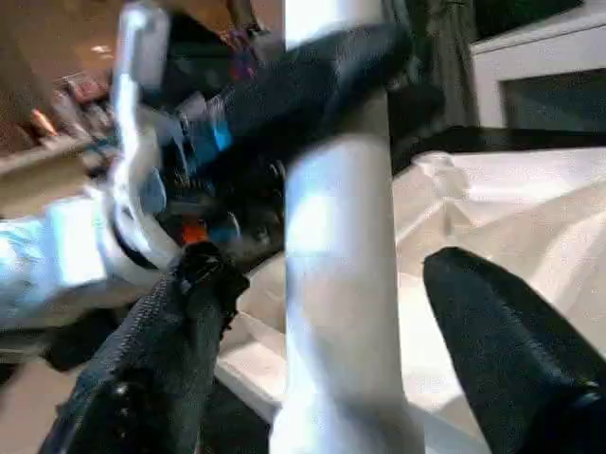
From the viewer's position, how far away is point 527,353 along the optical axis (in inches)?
2.71

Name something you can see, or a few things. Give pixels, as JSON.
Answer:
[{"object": "leg", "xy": [341, 283]}]

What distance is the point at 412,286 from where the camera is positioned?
39.6cm

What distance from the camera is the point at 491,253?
42.7 cm
